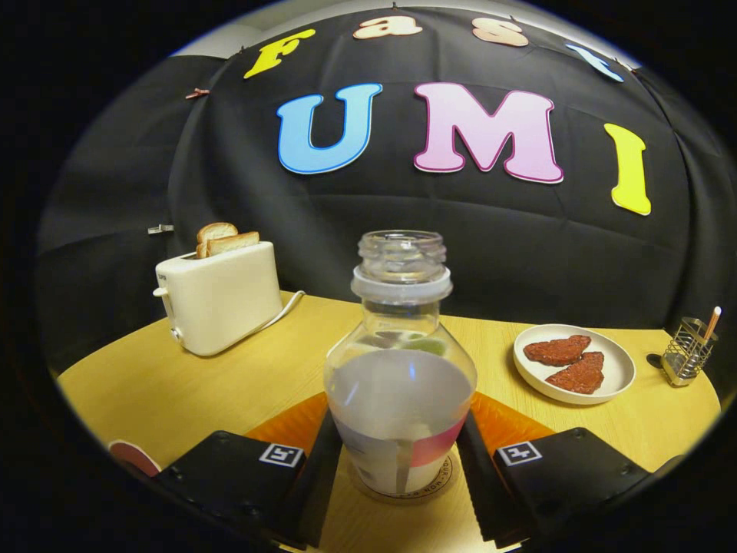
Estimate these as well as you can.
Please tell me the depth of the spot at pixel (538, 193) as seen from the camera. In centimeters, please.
42.2

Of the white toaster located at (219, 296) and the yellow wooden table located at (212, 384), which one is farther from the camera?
white toaster

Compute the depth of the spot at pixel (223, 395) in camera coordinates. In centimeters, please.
24.3

